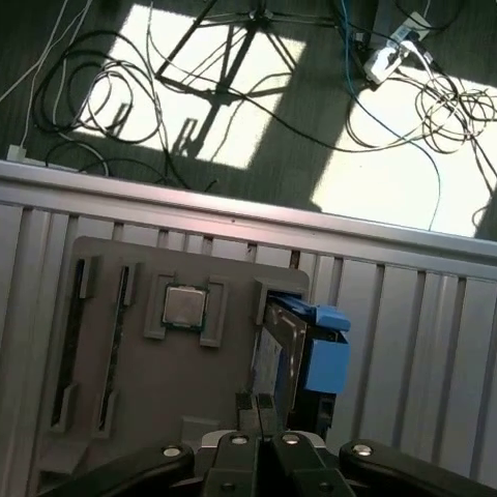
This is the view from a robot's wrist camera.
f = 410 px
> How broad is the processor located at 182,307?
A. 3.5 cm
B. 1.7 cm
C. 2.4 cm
A
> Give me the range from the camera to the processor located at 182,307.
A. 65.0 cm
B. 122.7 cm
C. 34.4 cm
C
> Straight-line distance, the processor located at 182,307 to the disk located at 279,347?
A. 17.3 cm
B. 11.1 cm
B
